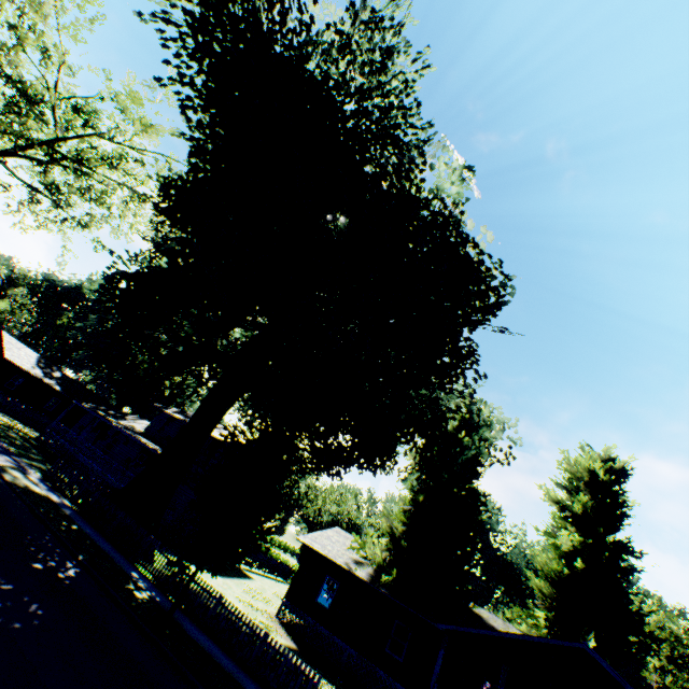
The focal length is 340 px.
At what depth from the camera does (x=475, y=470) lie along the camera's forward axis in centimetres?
2694

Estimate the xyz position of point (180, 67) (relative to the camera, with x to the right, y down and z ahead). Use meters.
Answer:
(-5.56, -9.39, 11.66)

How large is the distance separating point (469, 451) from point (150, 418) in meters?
69.6

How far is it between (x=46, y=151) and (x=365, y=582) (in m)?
35.2

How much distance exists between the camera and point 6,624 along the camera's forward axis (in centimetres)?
769

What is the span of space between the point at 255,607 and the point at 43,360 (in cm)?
4419

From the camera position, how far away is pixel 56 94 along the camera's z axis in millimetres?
20953

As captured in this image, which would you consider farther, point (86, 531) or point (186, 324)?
point (186, 324)

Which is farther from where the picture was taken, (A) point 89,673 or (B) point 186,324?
(B) point 186,324

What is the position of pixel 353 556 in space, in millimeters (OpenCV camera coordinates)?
(646, 14939, 24328)

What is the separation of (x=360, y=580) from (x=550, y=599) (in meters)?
17.7

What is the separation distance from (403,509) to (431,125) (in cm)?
2489

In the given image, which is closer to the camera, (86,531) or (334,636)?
(86,531)

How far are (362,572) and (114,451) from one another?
29037 mm

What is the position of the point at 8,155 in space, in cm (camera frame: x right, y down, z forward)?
(-2191, -1231, 2244)

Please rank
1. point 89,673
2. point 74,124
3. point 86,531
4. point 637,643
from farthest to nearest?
point 637,643 → point 74,124 → point 86,531 → point 89,673

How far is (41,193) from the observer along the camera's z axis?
76.8 feet

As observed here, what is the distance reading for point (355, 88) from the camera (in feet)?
50.7

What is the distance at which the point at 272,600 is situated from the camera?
87.5 feet

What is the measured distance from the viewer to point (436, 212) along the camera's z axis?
67.4 feet

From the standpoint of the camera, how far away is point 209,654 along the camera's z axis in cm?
1179

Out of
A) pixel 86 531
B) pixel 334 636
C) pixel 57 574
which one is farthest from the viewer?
pixel 334 636

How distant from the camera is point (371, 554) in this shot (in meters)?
24.9
